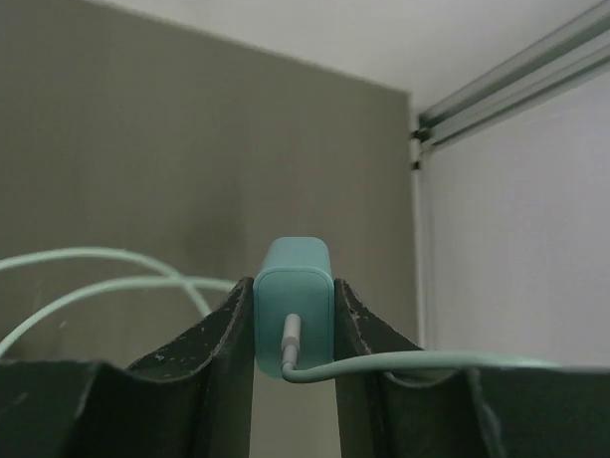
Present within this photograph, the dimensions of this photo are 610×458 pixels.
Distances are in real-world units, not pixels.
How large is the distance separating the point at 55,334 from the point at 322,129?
209 millimetres

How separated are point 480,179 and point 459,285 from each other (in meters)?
0.092

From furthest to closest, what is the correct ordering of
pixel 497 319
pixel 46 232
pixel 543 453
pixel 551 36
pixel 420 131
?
pixel 420 131 > pixel 497 319 > pixel 551 36 > pixel 46 232 > pixel 543 453

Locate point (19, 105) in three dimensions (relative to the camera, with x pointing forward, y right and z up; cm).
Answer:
(20.7, -15.2, 6.6)

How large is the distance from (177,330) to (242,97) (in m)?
0.155

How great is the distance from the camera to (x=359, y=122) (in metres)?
0.302

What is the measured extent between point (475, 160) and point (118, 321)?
30.1 centimetres

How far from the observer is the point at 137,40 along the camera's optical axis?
0.783 feet

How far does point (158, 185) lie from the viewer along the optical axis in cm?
23.1

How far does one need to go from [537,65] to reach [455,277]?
6.91 inches

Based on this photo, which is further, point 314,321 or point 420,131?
point 420,131

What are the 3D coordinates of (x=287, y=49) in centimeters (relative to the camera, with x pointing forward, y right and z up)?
(28.6, -1.3, 13.1)

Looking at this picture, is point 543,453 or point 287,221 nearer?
point 543,453

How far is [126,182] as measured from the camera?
22.4cm

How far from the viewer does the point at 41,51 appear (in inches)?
8.47

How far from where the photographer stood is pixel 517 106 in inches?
12.03

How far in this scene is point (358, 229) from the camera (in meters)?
0.286

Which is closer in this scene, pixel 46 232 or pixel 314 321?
pixel 314 321

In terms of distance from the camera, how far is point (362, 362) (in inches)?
2.45

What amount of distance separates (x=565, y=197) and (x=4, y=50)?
353mm

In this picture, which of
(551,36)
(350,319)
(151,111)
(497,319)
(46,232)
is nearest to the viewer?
(350,319)

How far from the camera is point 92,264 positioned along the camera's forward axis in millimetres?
210

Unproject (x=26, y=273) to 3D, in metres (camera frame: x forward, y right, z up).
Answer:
(0.196, -0.142, -0.022)
